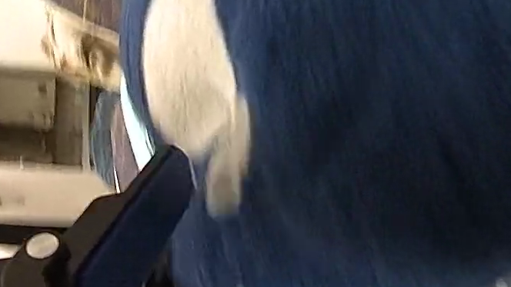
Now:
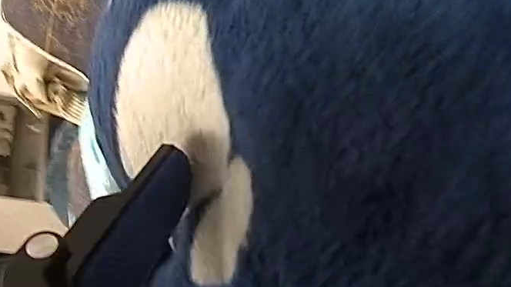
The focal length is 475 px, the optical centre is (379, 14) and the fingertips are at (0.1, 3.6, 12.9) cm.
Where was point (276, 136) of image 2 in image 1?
[262, 77]
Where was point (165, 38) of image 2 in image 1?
out of view
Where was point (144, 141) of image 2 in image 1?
[166, 92]
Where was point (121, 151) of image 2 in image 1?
[148, 103]
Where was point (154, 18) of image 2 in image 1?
out of view
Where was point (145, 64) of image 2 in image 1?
[164, 23]
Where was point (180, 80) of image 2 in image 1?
[193, 34]
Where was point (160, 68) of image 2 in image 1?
[176, 26]
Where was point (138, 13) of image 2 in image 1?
out of view
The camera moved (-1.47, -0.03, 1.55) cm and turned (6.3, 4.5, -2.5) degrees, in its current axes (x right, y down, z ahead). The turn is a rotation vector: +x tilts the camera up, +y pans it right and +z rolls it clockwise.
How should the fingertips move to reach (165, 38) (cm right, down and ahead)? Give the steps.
Same point in image 1: out of view, so can't triangulate
Depth ≈ 11.6 cm
Right of the camera ≈ -5.6 cm
Down from the camera ≈ 0.7 cm
Offset = (right, down, depth) − fingertips = (-5.6, 0.7, 11.6) − (0.1, 3.6, 12.9) = (-5.7, -2.9, -1.3) cm
Is that point where the fingertips would close? no
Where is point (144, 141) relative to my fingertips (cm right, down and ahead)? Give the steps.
Same point in image 1: (166, 92)
Lens distortion: too large to triangulate
Depth ≈ 11.8 cm
Right of the camera ≈ -6.6 cm
Down from the camera ≈ 3.6 cm
Offset = (right, down, depth) − fingertips = (-6.6, 3.6, 11.8) − (0.1, 3.6, 12.9) = (-6.7, 0.0, -1.1) cm
Is that point where the fingertips would close? no
